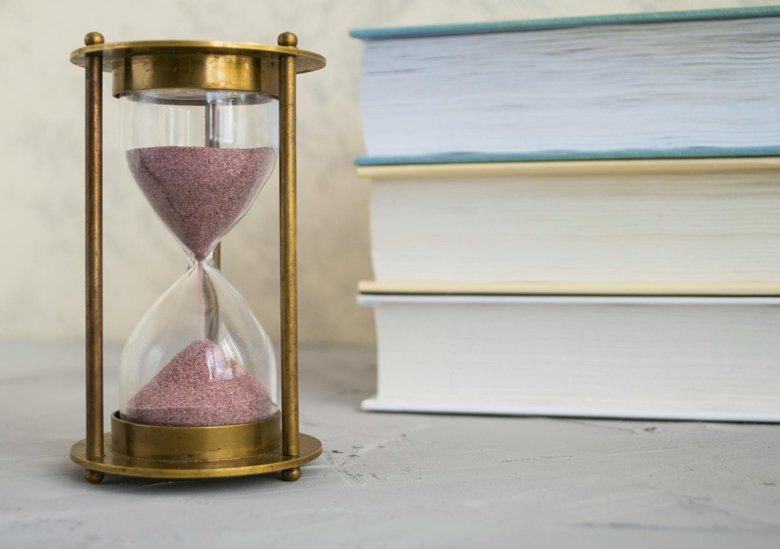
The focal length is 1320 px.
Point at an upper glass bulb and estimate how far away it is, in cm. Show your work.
Location: (200, 157)
Edges: (190, 90), (212, 250)
Size in pixels = √((212 − 190)² + (250 − 90)²) = 162 px
True size ≈ 5.2 cm
Distance from the camera = focal length × true size ÷ size in pixels = 1320 × 5.2 ÷ 162 = 42.4 cm
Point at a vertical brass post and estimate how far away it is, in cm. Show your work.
Location: (94, 254)
Edges: (94, 33), (94, 482)
Size in pixels = 482 − 33 = 449 px
True size ≈ 14.5 cm
Distance from the camera = focal length × true size ÷ size in pixels = 1320 × 14.5 ÷ 449 = 42.6 cm
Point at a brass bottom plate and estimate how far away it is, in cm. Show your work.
Location: (194, 468)
Edges: (77, 463), (318, 456)
Size in pixels = √((318 − 77)² + (463 − 456)²) = 241 px
True size ≈ 7.7 cm
Distance from the camera = focal length × true size ÷ size in pixels = 1320 × 7.7 ÷ 241 = 42.2 cm
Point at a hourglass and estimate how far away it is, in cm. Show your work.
Location: (201, 313)
Edges: (195, 476), (198, 42)
Size in pixels = √((198 − 195)² + (476 − 42)²) = 434 px
True size ≈ 14.2 cm
Distance from the camera = focal length × true size ÷ size in pixels = 1320 × 14.2 ÷ 434 = 43.2 cm
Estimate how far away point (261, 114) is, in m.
0.441
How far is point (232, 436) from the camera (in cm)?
43.4
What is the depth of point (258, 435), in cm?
44.3
